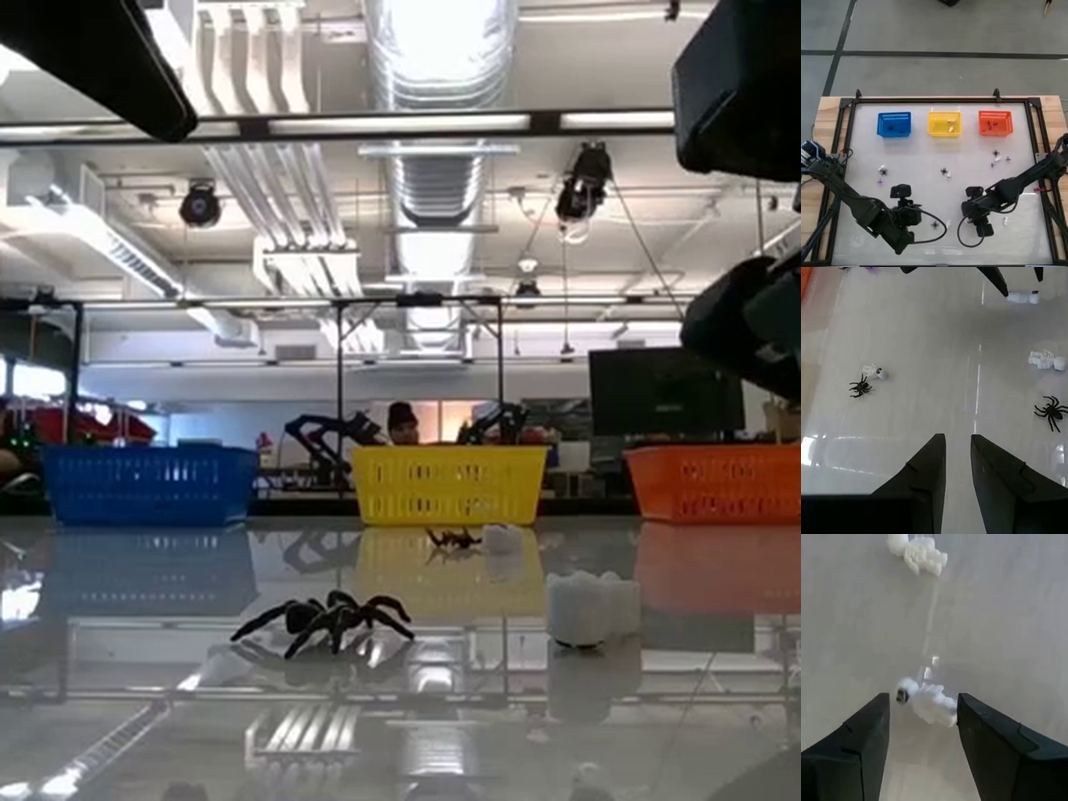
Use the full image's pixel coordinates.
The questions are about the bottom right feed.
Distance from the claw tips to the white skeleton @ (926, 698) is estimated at 1 cm.
